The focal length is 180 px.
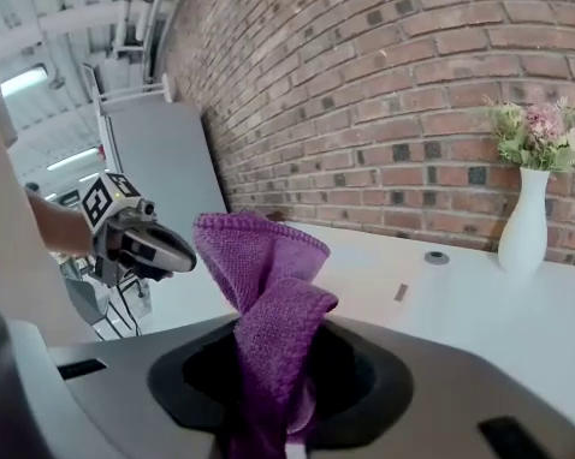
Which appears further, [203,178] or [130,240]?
[203,178]

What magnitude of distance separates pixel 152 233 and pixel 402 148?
1.892 feet

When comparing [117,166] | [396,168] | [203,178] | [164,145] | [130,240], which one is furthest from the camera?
[203,178]

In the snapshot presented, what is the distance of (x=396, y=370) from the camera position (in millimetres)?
46

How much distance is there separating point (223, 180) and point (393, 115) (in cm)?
109.0

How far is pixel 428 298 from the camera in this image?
0.882 feet

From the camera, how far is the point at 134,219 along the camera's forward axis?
22.4 cm

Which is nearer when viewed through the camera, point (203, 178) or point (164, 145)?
point (164, 145)

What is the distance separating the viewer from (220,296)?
0.43 meters

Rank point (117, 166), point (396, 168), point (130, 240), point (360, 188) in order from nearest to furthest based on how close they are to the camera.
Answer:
point (130, 240)
point (396, 168)
point (360, 188)
point (117, 166)

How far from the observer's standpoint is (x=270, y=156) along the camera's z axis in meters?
0.76

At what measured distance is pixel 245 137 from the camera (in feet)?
2.71

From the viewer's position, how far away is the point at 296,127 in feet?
1.97

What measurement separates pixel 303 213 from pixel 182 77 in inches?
59.83

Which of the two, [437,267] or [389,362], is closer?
[389,362]

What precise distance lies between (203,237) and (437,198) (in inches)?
20.80

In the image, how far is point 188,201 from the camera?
0.99 m

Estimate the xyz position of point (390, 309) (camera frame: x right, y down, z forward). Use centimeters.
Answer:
(15.7, 12.3, 24.6)

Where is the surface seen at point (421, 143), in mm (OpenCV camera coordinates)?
(329, -208, 361)

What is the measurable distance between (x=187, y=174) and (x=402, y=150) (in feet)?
3.47

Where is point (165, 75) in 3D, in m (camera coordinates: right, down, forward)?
(-1.065, -1.357, 1.099)

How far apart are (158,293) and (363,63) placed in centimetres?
89.3

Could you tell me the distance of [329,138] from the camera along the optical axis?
53.4cm
